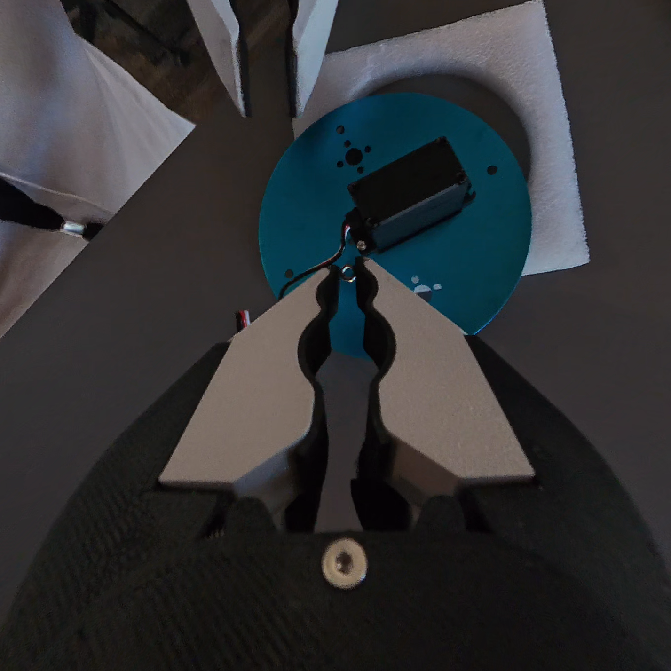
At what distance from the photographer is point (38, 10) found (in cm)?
22.5

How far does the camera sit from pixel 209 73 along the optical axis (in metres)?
1.433

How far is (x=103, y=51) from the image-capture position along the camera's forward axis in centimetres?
151.4

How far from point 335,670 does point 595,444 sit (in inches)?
6.38

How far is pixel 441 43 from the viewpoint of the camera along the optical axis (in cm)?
15.6

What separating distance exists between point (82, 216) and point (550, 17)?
11.52 inches

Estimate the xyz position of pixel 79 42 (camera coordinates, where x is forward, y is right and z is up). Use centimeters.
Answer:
(26.0, -18.1, 21.1)

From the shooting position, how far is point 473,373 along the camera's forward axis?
8.5 centimetres

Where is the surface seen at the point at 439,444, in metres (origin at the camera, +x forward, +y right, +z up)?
(0.071, 0.020, -0.020)

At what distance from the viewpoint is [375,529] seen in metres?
0.185

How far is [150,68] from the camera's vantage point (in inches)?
58.47

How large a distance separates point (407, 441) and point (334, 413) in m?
0.117

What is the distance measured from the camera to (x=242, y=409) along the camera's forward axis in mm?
80

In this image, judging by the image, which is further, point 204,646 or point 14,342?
point 14,342

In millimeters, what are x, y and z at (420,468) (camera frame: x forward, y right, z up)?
(69, 16, -23)

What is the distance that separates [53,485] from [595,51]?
34.5 centimetres

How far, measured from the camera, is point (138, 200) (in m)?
0.205

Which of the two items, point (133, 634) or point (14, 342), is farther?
point (14, 342)

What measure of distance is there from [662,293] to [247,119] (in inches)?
8.29

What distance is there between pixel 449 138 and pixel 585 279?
86 millimetres
